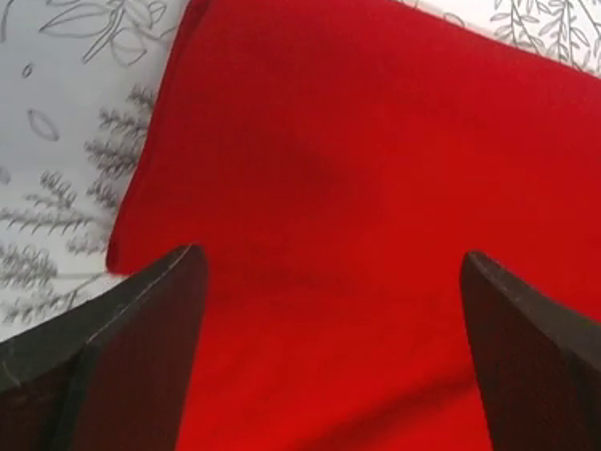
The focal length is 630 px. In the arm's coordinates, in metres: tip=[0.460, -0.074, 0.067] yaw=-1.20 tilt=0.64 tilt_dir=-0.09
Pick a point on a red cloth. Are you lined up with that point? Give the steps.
Red cloth: pixel (443, 182)
Where the gripper would land if it went straight down: (281, 201)
Error right in the image ≈ 0.053 m
Error up in the image ≈ 0.002 m
Image right, in the arm's axes = (cos(yaw), sin(yaw)) = (cos(-1.20), sin(-1.20)) = (0.362, -0.932)
Image up, in the arm's axes = (-sin(yaw), cos(yaw)) = (0.932, 0.362)
Move = error right * image right + error up * image up = 0.053 * (0.362, -0.932) + 0.002 * (0.932, 0.362) = (0.021, -0.049) m
Goal = tip + move = (0.460, -0.074) + (0.021, -0.049) = (0.481, -0.123) m
Distance to move = sqrt(0.021^2 + (-0.049)^2) = 0.053 m
Lined up (within 0.02 m)? 0.053 >= 0.02, so no
